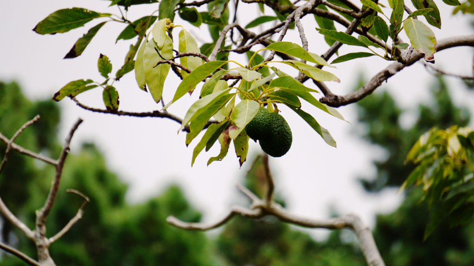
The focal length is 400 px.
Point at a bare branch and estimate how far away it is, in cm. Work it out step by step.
Position in the image: (140, 114)
Endpoints: (71, 98), (215, 122)
Apparent size = √((215 − 71)² + (122 − 98)²) = 146 px
Physical size ≈ 34.6 cm
Distance from the camera = focal length × physical size ÷ apparent size = 400 × 34.6 ÷ 146 = 94.8 cm
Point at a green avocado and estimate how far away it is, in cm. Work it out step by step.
Position in the image: (277, 137)
Endpoints: (273, 156), (281, 115)
Apparent size = √((281 − 273)² + (156 − 115)²) = 42 px
Physical size ≈ 7.9 cm
Distance from the camera = focal length × physical size ÷ apparent size = 400 × 7.9 ÷ 42 = 75.2 cm
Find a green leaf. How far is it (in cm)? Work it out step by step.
Position in the image: (303, 94)
Endpoints: (275, 79), (344, 119)
Apparent size = √((344 − 275)² + (119 − 79)²) = 80 px
Physical size ≈ 13.3 cm
Distance from the camera = focal length × physical size ÷ apparent size = 400 × 13.3 ÷ 80 = 66.5 cm
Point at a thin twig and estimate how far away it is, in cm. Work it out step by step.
Position in the image: (73, 219)
Endpoints: (50, 243), (84, 194)
Apparent size = √((84 − 50)² + (243 − 194)²) = 60 px
Physical size ≈ 14.7 cm
Distance from the camera = focal length × physical size ÷ apparent size = 400 × 14.7 ÷ 60 = 98.0 cm
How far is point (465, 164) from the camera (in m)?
1.257
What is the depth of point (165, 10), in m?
0.926
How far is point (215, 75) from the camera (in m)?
0.686
